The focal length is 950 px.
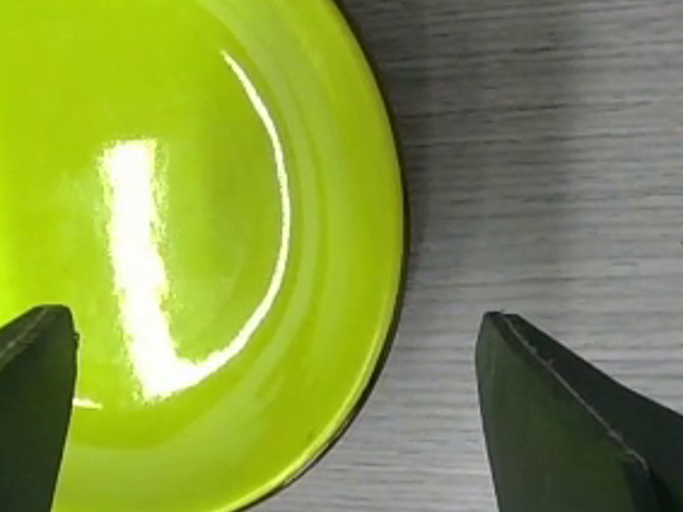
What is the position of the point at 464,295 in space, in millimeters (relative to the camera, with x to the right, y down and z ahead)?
(26, 8, 208)

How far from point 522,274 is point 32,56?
118 mm

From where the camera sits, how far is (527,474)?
0.404 ft

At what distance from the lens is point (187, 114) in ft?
0.67

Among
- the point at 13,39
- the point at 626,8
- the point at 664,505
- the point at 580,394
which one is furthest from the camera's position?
the point at 13,39

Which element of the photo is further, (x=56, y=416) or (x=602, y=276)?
(x=602, y=276)

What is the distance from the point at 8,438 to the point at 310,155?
0.09 meters

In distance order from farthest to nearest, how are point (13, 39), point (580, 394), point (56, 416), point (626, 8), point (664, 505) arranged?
1. point (13, 39)
2. point (626, 8)
3. point (56, 416)
4. point (580, 394)
5. point (664, 505)

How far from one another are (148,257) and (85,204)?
0.02 m

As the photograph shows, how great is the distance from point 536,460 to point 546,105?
94mm

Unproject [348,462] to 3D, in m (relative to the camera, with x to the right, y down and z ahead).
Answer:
(0.001, 0.049, 0.226)

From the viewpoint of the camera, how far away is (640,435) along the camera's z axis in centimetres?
9.5

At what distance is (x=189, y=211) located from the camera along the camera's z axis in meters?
0.21

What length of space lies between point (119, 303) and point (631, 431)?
14.9 cm

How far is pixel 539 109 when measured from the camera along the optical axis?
0.634 feet

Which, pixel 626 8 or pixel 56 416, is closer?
pixel 56 416

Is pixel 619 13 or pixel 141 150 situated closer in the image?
pixel 619 13

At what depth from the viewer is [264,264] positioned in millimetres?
209

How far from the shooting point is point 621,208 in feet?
0.64

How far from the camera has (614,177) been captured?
0.635 ft

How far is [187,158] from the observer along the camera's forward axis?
0.679ft

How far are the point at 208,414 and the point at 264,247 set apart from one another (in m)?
0.04

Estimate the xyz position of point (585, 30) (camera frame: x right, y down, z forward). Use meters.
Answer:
(0.048, -0.044, 0.187)
